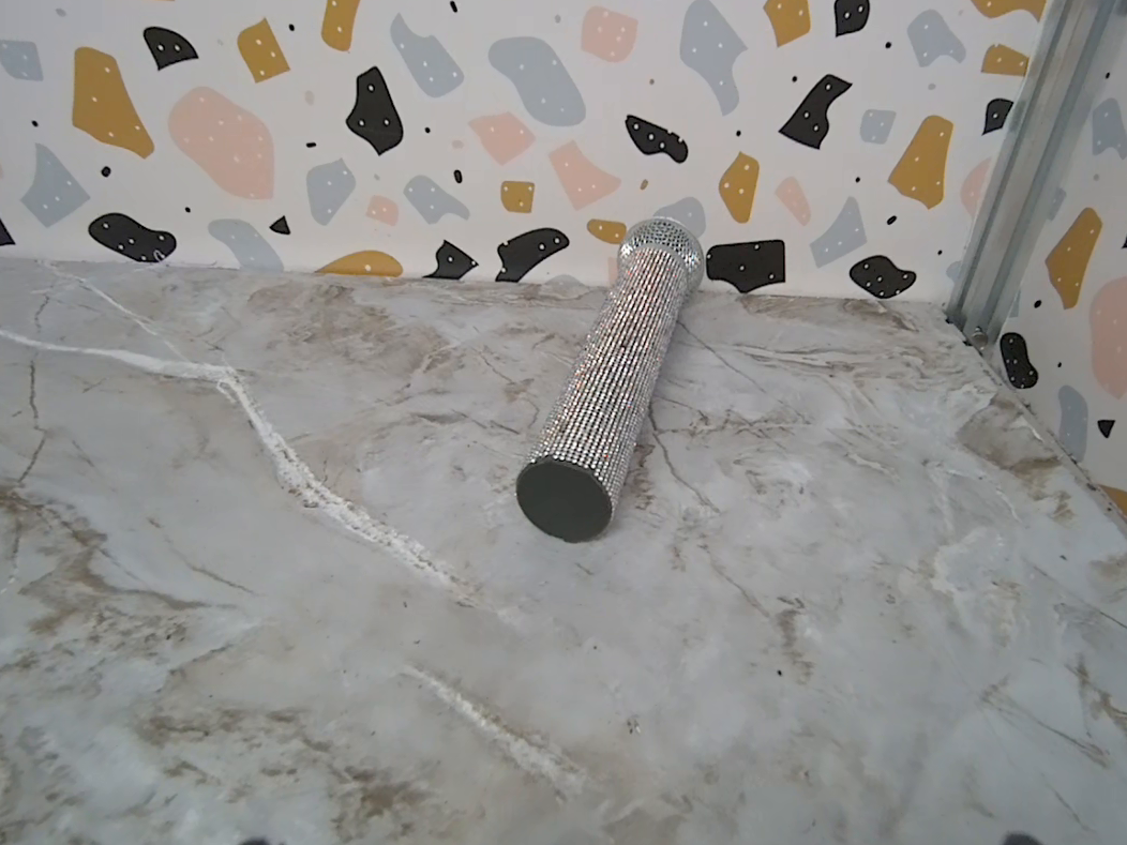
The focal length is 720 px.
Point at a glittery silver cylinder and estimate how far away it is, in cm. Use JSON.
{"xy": [571, 481], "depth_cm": 26.5}
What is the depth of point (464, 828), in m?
0.196
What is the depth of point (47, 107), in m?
0.413
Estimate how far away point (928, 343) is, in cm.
43.9
